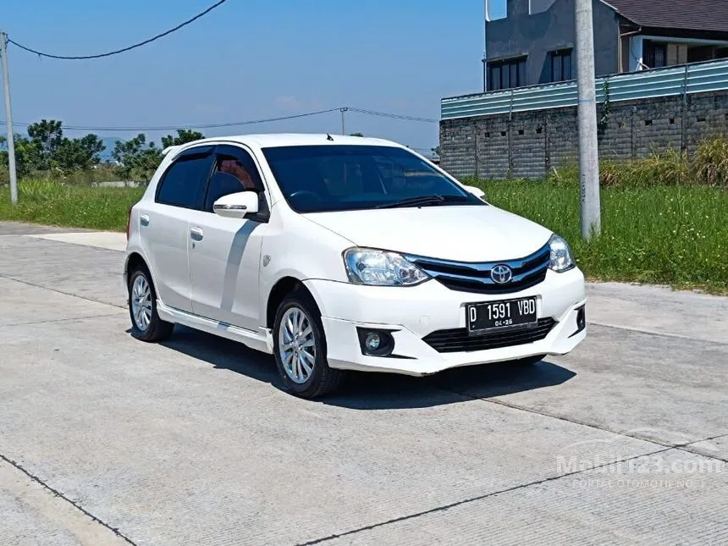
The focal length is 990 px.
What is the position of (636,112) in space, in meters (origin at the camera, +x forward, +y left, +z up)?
(30.36, -8.30, 4.91)

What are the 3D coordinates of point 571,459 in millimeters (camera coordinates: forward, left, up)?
(4809, -1004, -900)

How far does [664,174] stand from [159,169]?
63.9 feet

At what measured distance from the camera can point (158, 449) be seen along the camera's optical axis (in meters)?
5.14

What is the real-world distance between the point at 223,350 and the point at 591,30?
265 inches

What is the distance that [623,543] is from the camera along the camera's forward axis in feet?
12.3

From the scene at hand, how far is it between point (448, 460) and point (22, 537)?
198 centimetres

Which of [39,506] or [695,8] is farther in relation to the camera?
[695,8]

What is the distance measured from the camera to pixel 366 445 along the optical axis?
16.8ft

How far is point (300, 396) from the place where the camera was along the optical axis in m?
6.20

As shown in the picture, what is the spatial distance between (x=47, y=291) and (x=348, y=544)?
29.4 ft

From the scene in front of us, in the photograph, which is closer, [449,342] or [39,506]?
[39,506]

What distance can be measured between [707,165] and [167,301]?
19487 mm

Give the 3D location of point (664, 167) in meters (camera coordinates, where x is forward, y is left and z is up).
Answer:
(25.58, -7.74, 2.72)

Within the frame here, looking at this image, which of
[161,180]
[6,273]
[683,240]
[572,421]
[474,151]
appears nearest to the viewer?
[572,421]

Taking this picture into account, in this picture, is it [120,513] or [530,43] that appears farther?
[530,43]

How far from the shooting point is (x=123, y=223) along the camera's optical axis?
23219mm

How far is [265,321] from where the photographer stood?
6.45 metres

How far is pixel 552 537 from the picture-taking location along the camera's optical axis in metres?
3.83

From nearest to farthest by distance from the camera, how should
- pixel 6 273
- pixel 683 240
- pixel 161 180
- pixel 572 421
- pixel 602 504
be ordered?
1. pixel 602 504
2. pixel 572 421
3. pixel 161 180
4. pixel 683 240
5. pixel 6 273

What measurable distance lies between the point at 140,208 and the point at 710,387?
4664 millimetres

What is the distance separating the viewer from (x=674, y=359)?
711cm

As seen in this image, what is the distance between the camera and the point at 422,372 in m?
5.68
